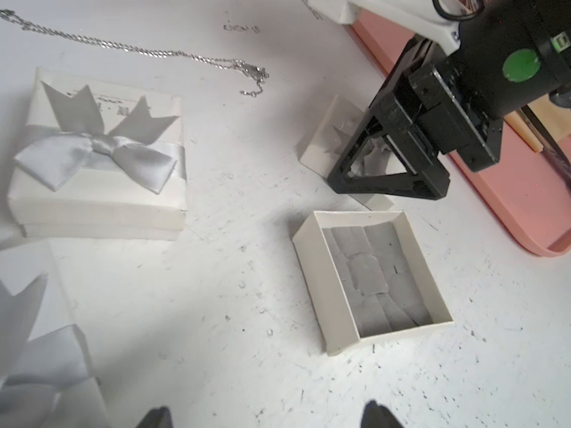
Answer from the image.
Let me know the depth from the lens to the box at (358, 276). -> 20.2 centimetres
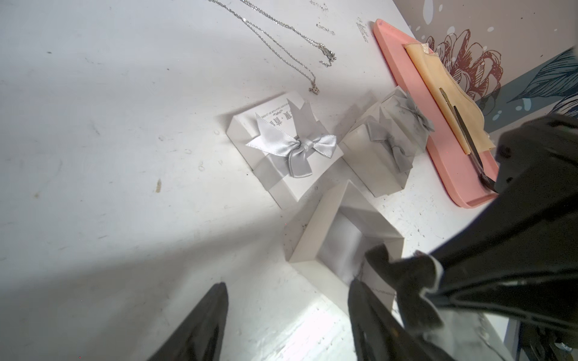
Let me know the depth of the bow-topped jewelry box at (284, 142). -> 15.4 centimetres
